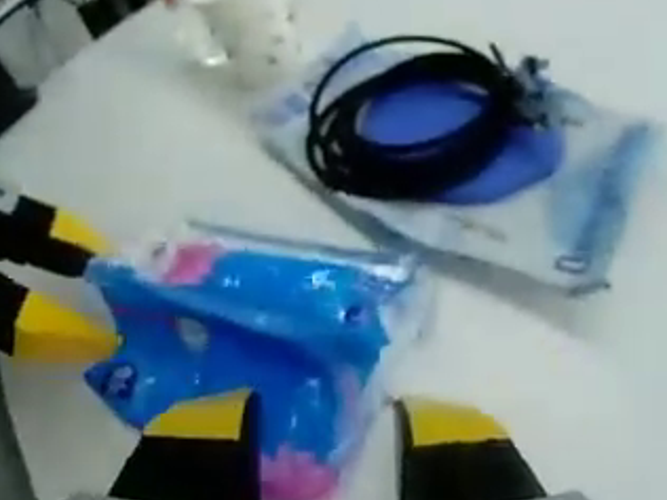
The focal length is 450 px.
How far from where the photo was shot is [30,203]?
179mm

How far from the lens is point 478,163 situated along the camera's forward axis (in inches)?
7.36

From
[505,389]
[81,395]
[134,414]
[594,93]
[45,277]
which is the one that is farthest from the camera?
[45,277]

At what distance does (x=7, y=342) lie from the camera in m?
0.140

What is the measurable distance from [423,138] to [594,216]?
0.310ft

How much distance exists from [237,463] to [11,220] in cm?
16.5

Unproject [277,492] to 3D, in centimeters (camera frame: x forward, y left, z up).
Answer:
(13.2, 1.8, -8.1)

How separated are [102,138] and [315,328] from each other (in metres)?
0.303

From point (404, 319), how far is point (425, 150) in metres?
0.078

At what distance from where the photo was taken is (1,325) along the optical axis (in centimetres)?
13.9

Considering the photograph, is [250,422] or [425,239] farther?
[425,239]

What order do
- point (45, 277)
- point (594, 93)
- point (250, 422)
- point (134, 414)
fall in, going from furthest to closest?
point (45, 277) > point (594, 93) > point (134, 414) > point (250, 422)

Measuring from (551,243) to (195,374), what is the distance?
0.481 feet

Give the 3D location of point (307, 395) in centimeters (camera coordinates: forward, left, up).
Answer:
(14.5, 0.9, -4.9)

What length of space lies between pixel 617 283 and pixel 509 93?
101 millimetres

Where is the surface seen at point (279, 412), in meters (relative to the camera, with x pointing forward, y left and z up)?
(0.145, 0.018, -0.056)

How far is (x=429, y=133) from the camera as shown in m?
0.215

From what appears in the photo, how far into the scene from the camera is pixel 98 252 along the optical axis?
19.4cm

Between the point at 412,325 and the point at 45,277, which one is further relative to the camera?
the point at 45,277

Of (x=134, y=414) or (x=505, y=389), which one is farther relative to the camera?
(x=134, y=414)

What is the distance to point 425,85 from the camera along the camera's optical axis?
23.6 cm

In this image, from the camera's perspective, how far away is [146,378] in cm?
17.1

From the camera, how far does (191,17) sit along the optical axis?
1.063 ft
